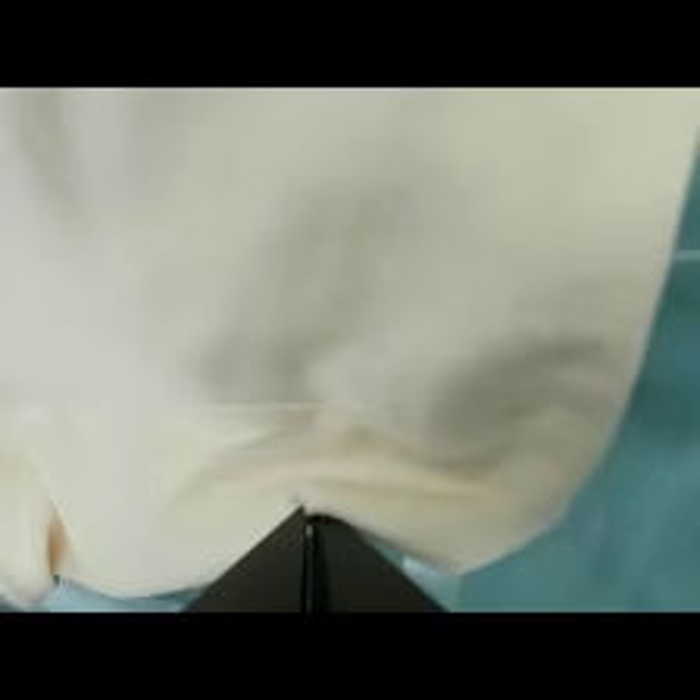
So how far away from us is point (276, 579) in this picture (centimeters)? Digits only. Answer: 14.5
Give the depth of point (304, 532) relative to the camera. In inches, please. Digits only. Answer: 6.9
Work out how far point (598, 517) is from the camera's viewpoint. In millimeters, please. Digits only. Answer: 160
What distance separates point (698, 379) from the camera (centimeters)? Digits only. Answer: 12.8
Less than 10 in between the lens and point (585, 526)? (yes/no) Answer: Yes.
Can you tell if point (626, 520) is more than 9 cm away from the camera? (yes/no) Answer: Yes.
